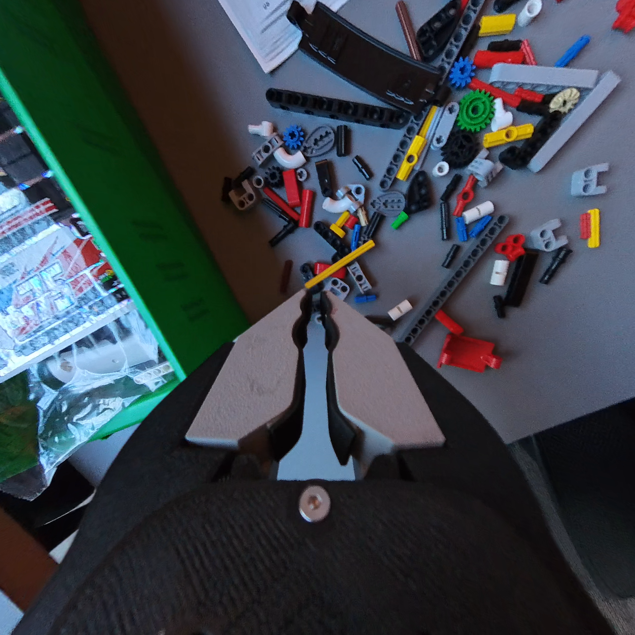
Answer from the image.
1. From this vantage point, how far off is the long grey beam at (457,278)?
a: 0.090 meters
b: 0.178 meters
b
2. What depth does the camera see the yellow axle at (339,264) at?
a: 0.276 meters
b: 0.184 meters
c: 0.621 meters
d: 0.414 meters
b
3. Which of these is closer to the viewer: point (233,385) or point (229,50)?
a: point (229,50)
b: point (233,385)
b
4. ok so the grey table at (567,326) and point (518,449), which one is further away from the camera in this shot
a: point (518,449)
b: the grey table at (567,326)
a
